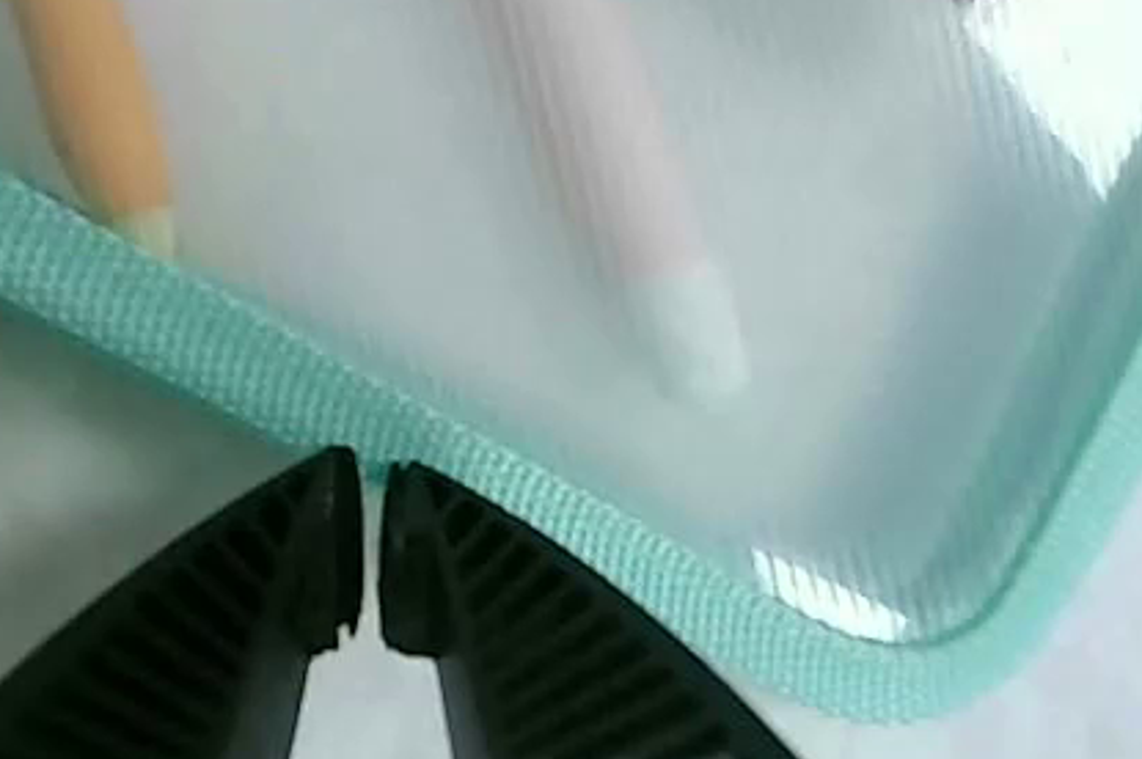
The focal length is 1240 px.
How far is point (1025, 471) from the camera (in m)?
0.17
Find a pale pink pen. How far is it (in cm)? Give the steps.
Position in the image: (568, 53)
Edges: (507, 64), (627, 22)
Size in pixels = sqrt((627 - 507)^2 + (64 - 22)^2) = 127 px
Real size ≈ 1.7 cm
Distance from the camera = focal length * real size / size in pixels = 1240 * 1.7 / 127 = 16.6 cm
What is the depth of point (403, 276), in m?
0.16
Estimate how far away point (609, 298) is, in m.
0.15
